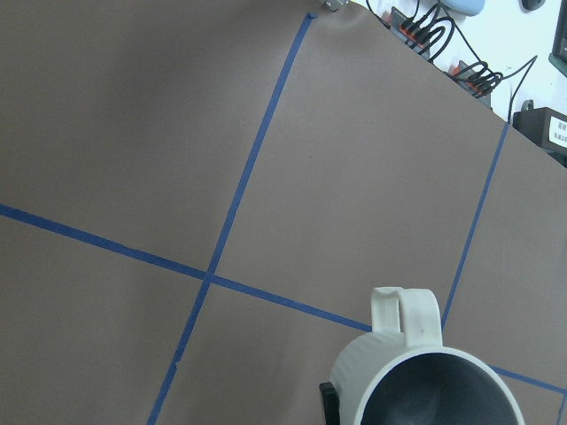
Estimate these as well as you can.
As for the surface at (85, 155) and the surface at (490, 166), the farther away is the surface at (490, 166).
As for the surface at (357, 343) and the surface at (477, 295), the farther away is the surface at (477, 295).
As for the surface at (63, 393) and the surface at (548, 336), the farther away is the surface at (548, 336).
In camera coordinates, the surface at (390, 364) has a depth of 257 mm.
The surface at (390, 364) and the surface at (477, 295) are 505 mm apart.
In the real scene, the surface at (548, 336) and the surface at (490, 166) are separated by 368 mm, point to point.
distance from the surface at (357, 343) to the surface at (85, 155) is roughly 321 mm
